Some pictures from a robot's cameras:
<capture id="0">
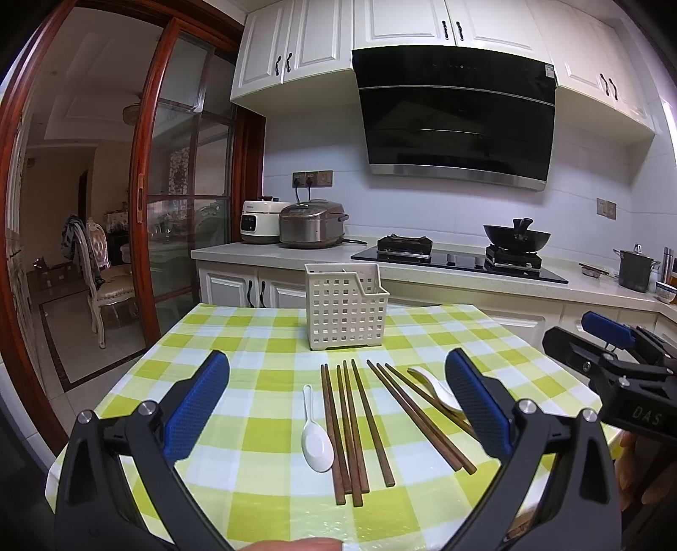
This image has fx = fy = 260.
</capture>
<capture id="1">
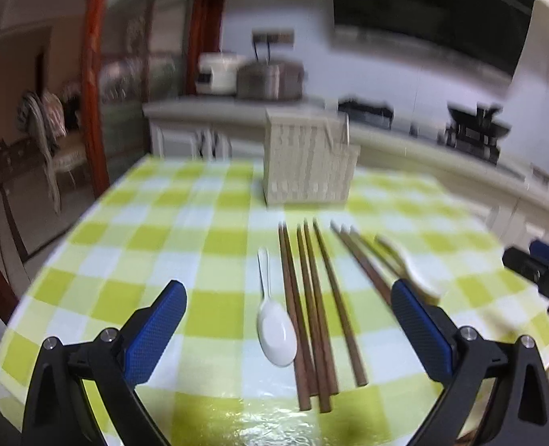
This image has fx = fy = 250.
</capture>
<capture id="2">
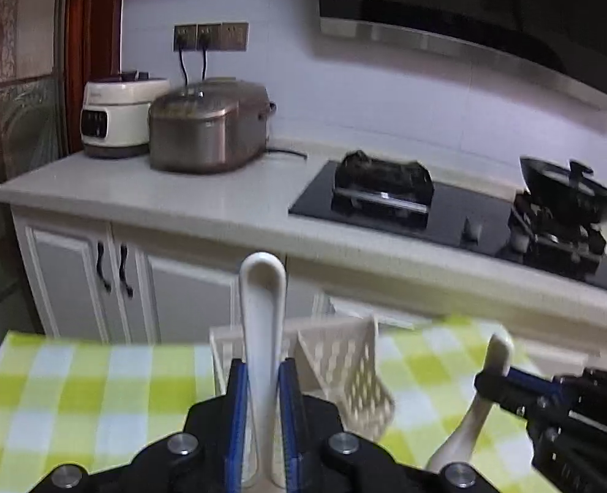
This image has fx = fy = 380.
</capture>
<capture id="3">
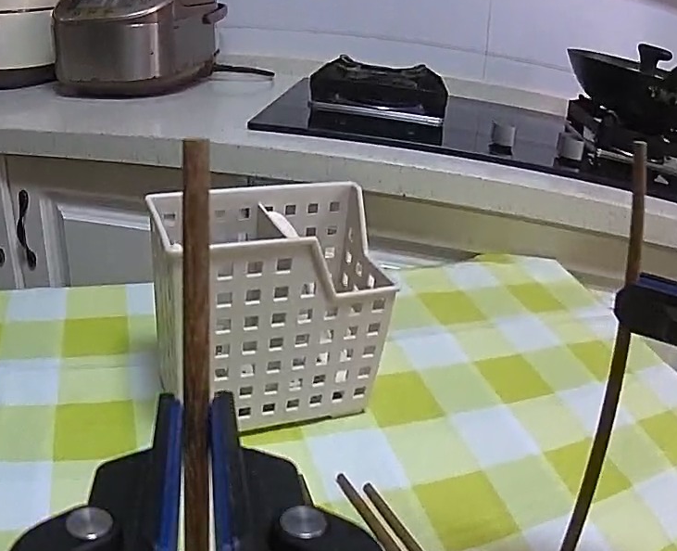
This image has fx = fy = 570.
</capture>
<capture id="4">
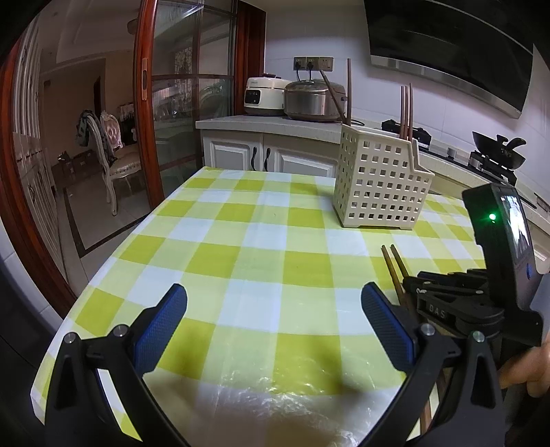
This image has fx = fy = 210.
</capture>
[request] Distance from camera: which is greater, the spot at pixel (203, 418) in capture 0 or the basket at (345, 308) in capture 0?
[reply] basket at (345, 308) in capture 0
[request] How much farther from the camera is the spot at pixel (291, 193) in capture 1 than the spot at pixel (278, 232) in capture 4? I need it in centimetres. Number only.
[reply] 9.4
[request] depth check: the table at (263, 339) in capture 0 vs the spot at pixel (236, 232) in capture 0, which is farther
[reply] spot at pixel (236, 232) in capture 0
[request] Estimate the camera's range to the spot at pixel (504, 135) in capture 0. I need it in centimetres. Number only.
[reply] 84.7
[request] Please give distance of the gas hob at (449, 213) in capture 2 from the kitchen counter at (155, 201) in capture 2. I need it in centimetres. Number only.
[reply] 60.9
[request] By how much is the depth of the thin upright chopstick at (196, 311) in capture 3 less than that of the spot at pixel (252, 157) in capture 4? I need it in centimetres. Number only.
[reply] 75.4
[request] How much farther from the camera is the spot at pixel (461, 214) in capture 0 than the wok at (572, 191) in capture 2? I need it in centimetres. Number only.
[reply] 53.7
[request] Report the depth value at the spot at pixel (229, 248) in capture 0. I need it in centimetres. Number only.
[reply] 117.1
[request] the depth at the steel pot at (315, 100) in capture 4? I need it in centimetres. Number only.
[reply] 78.8
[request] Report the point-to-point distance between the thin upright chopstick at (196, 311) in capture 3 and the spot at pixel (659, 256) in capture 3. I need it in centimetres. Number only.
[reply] 72.5
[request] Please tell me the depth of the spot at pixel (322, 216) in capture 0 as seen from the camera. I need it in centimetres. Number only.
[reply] 109.7
